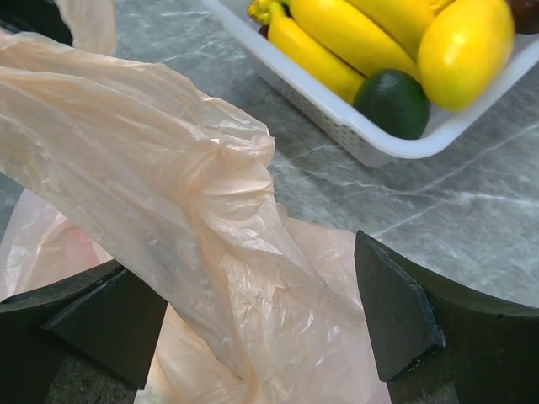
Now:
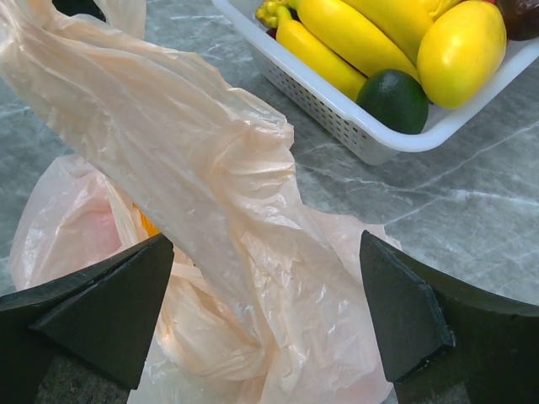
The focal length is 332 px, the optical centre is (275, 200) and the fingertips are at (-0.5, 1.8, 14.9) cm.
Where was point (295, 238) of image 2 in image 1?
[277, 263]
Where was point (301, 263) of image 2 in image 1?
[285, 290]
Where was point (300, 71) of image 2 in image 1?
[292, 73]
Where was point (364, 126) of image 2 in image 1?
[360, 132]
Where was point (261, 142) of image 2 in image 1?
[235, 160]
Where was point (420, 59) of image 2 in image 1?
[420, 58]
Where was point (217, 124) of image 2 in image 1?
[184, 143]
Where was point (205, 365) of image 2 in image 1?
[189, 396]
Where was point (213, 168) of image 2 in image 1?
[187, 188]
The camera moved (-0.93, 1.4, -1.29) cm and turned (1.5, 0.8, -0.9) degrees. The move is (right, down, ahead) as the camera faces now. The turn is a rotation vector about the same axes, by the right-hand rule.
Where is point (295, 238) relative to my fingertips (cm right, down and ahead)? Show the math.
Same point in image 1: (277, 263)
Lens distortion: small
Corrected for the turn = (277, 263) rotated by (-1.5, -0.8, 0.9) degrees = (271, 272)
Disparity in y = 272 - 238 = 34 px
Pixels from centre = 272 - 200 = 72 px
Depth = (focal length * move down - pixels from centre * move ahead) / disparity = (332 * 1.4 - 72 * (-1.29)) / 34 = (464.8 - (-92.88)) / 34 = 557.68 / 34 = 16.4 cm
Right of the camera = (x - centre x) * depth / focal length = (295 - 275) * 16.4 / 332 = 1.0 cm
Down from the camera = (y - centre y) * depth / focal length = (238 - 200) * 16.4 / 332 = 1.9 cm
From the fingertips = (right, down, depth) - fingertips = (1.0, 1.9, 16.4) - (-0.5, 1.8, 14.9) = (1.5, 0.1, 1.5) cm
Is that point where the fingertips would close? maybe
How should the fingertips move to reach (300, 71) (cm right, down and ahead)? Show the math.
Same point in image 1: (292, 73)
Lens distortion: small
Corrected for the turn = (292, 73) rotated by (-1.5, -0.8, 0.9) degrees = (289, 83)
Disparity in y = 83 - 71 = 12 px
Pixels from centre = 83 - 200 = -117 px
Depth = (focal length * move down - pixels from centre * move ahead) / disparity = (332 * 1.4 - (-117) * (-1.29)) / 12 = (464.8 - 150.93) / 12 = 313.87 / 12 = 26.2 cm
Right of the camera = (x - centre x) * depth / focal length = (300 - 275) * 26.2 / 332 = 2.0 cm
Down from the camera = (y - centre y) * depth / focal length = (71 - 200) * 26.2 / 332 = -10.2 cm
From the fingertips = (right, down, depth) - fingertips = (2.0, -10.2, 26.2) - (-0.5, 1.8, 14.9) = (2.5, -12.0, 11.3) cm
Is that point where the fingertips would close? no
